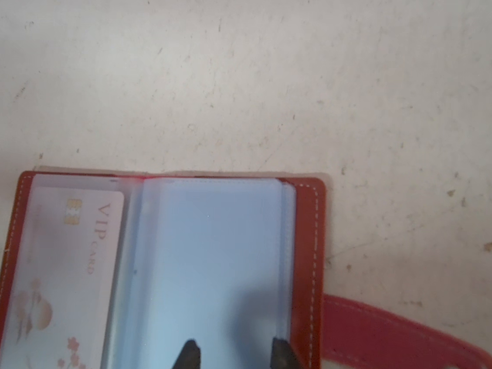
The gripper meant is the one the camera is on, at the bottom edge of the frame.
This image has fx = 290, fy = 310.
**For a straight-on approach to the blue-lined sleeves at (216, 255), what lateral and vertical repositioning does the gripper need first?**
Left: 5 mm; up: 12 mm.

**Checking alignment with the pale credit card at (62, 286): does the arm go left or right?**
Left.

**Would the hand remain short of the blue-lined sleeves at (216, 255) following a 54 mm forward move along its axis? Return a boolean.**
False

